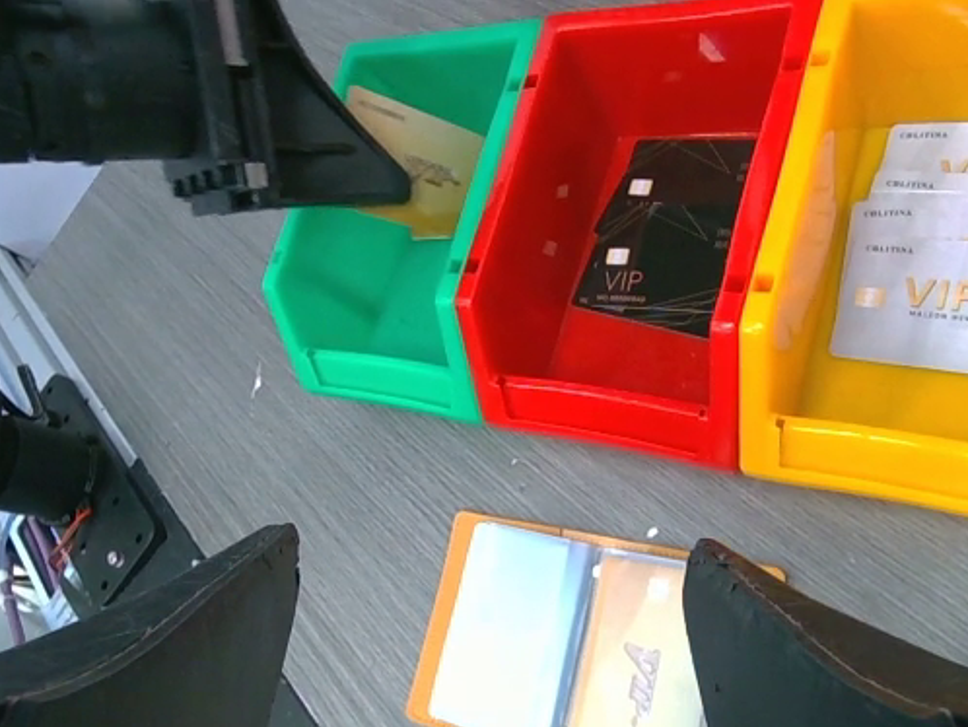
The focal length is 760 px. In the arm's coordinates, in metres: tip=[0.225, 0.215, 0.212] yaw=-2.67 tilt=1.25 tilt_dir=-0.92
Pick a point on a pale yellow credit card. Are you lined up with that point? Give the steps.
Pale yellow credit card: pixel (638, 716)
Where the gripper would land, going straight down: (715, 639)
Error right in the image: about -0.032 m
Error up in the image: about -0.030 m
Image right, in the arm's axes = (cos(yaw), sin(yaw)) = (cos(-2.67), sin(-2.67)) = (-0.891, -0.454)
Image up, in the arm's axes = (-sin(yaw), cos(yaw)) = (0.454, -0.891)
Move = error right * image right + error up * image up = -0.032 * (-0.891, -0.454) + (-0.030) * (0.454, -0.891) = (0.015, 0.041) m
New position = tip + move = (0.225, 0.215) + (0.015, 0.041) = (0.240, 0.256) m
Distance to move = sqrt(0.015^2 + 0.041^2) = 0.044 m
Lined up (within 0.02 m)? 0.044 >= 0.02, so no
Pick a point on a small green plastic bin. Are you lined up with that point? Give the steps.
Small green plastic bin: pixel (362, 294)
Where the gripper would land, going straight down: (715, 639)
Error right in the image: about -0.173 m
Error up in the image: about 0.193 m
Image right, in the arm's axes = (cos(yaw), sin(yaw)) = (cos(-2.67), sin(-2.67)) = (-0.891, -0.454)
Image up, in the arm's axes = (-sin(yaw), cos(yaw)) = (0.454, -0.891)
Move = error right * image right + error up * image up = -0.173 * (-0.891, -0.454) + 0.193 * (0.454, -0.891) = (0.242, -0.093) m
New position = tip + move = (0.225, 0.215) + (0.242, -0.093) = (0.467, 0.122) m
Distance to move = sqrt(0.242^2 + (-0.093)^2) = 0.259 m
Lined up (within 0.02 m)? 0.259 >= 0.02, so no
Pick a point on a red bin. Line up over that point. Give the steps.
Red bin: pixel (706, 69)
Where the gripper would land, going straight down: (715, 639)
Error right in the image: about 0.029 m
Error up in the image: about 0.235 m
Image right, in the arm's axes = (cos(yaw), sin(yaw)) = (cos(-2.67), sin(-2.67)) = (-0.891, -0.454)
Image up, in the arm's axes = (-sin(yaw), cos(yaw)) = (0.454, -0.891)
Move = error right * image right + error up * image up = 0.029 * (-0.891, -0.454) + 0.235 * (0.454, -0.891) = (0.081, -0.223) m
New position = tip + move = (0.225, 0.215) + (0.081, -0.223) = (0.306, -0.008) m
Distance to move = sqrt(0.081^2 + (-0.223)^2) = 0.237 m
Lined up already (within 0.02 m)? 0.237 >= 0.02, so no
